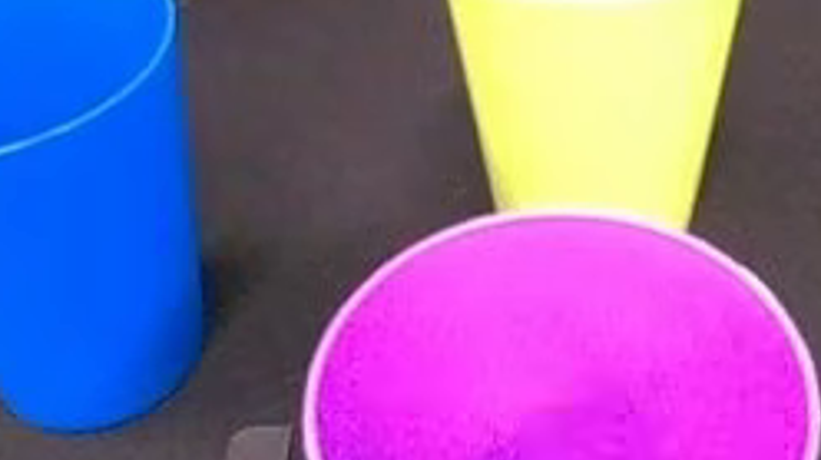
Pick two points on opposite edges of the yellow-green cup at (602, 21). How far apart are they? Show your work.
Physical size ≈ 5.3 cm
Edge pixels: (452, 7), (732, 34)
Apparent size = √((732 - 452)² + (34 - 7)²) = 281 px
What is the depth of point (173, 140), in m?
0.234
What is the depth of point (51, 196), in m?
0.212
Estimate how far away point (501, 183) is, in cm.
28.0
